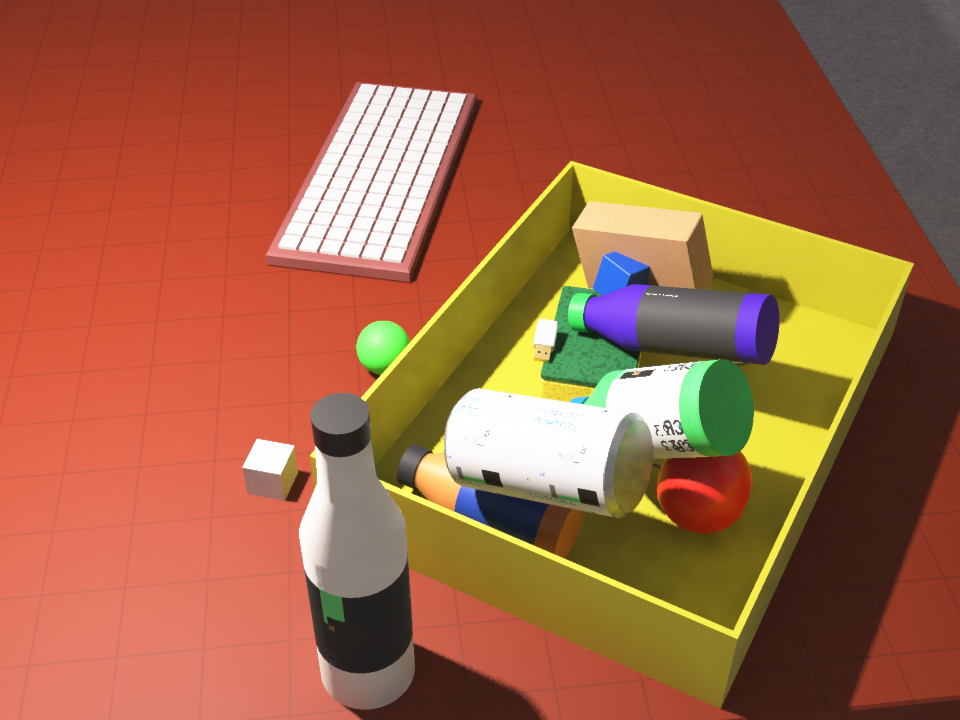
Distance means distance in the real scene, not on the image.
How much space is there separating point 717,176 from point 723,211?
17.7 cm

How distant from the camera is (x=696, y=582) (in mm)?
834

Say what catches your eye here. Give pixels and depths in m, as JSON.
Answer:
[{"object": "box", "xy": [646, 242], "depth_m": 0.961}]

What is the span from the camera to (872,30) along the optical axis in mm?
3075

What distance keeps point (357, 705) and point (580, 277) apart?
0.45m

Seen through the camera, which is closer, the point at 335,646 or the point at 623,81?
the point at 335,646

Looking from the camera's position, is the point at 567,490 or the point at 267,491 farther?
the point at 267,491

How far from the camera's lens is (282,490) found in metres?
0.88

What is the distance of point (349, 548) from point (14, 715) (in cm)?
26.6

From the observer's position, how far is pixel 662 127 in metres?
1.26

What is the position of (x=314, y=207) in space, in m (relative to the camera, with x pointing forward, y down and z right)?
(1.127, -0.139, -0.151)

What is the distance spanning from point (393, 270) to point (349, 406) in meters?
0.44

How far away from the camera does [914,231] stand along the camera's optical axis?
3.701 ft

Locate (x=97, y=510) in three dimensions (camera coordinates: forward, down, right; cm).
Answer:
(88.5, 10.8, -27.4)

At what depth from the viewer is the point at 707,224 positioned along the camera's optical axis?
104.3 cm

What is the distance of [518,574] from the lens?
0.79 meters

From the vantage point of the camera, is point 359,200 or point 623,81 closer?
point 359,200

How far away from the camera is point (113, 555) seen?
85.5cm
